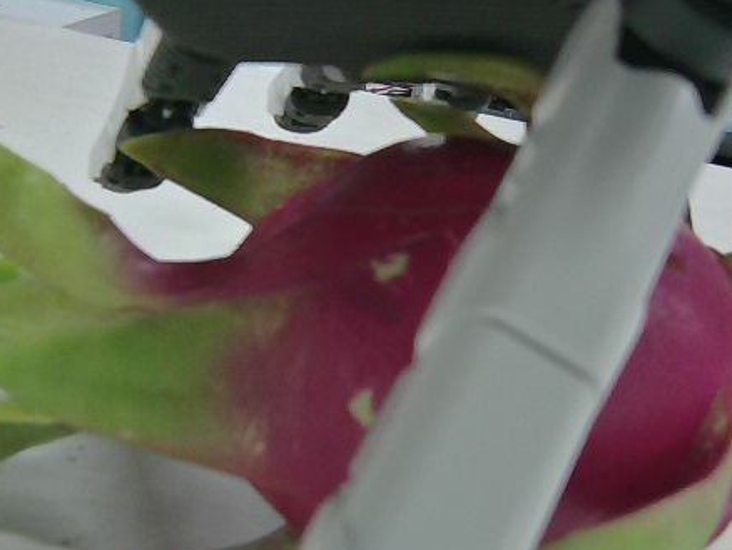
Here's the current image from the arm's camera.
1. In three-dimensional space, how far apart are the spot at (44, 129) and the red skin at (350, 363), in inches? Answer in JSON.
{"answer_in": 14}
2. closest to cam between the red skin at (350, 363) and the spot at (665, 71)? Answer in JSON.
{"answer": "spot at (665, 71)"}
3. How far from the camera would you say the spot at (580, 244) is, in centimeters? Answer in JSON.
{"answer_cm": 7}
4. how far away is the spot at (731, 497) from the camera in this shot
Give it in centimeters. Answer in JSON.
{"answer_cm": 12}
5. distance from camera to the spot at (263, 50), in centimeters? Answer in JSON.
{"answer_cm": 10}
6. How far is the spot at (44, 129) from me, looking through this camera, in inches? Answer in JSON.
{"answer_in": 16}
